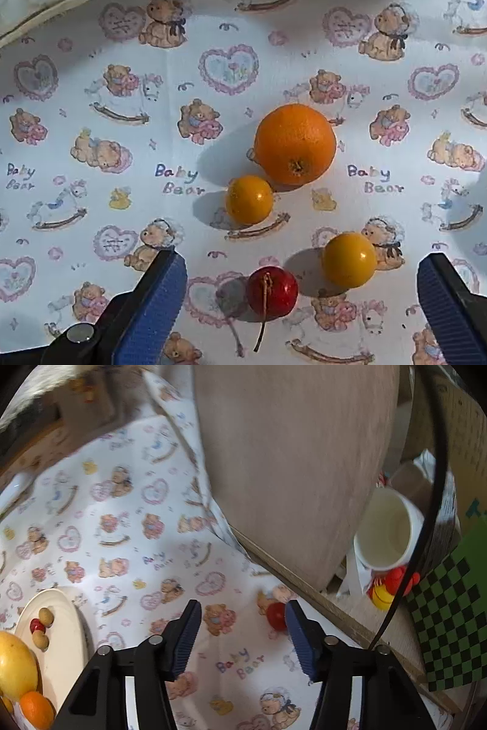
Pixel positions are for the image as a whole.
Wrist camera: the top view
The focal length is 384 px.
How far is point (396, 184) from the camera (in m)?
0.257
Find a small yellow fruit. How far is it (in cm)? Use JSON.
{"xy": [349, 260], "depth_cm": 18.5}
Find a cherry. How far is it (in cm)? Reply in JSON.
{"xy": [272, 291], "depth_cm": 17.5}
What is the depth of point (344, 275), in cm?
18.5
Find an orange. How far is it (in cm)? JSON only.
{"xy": [294, 145], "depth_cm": 22.3}
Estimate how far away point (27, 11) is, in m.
0.138
